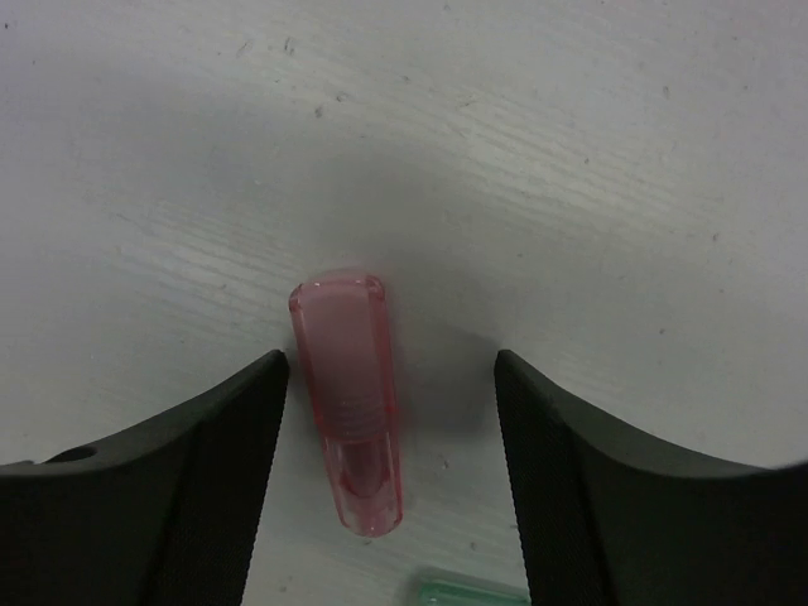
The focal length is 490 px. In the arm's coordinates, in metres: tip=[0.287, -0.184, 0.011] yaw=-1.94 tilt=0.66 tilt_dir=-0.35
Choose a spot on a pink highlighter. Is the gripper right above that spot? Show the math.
Pink highlighter: pixel (347, 404)
Where the gripper would land: (384, 388)
Error right in the image ≈ -0.011 m
Error up in the image ≈ -0.003 m
Image right, in the arm's axes = (cos(yaw), sin(yaw)) = (cos(-1.94), sin(-1.94)) = (-0.361, -0.933)
Image up, in the arm's axes = (-sin(yaw), cos(yaw)) = (0.933, -0.361)
Move = error right * image right + error up * image up = -0.011 * (-0.361, -0.933) + (-0.003) * (0.933, -0.361) = (0.001, 0.011) m
New position = tip + move = (0.287, -0.184) + (0.001, 0.011) = (0.288, -0.173) m
Length of the move = sqrt(0.001^2 + 0.011^2) = 0.011 m
Lined up (within 0.02 m)? 0.011 < 0.02, so yes
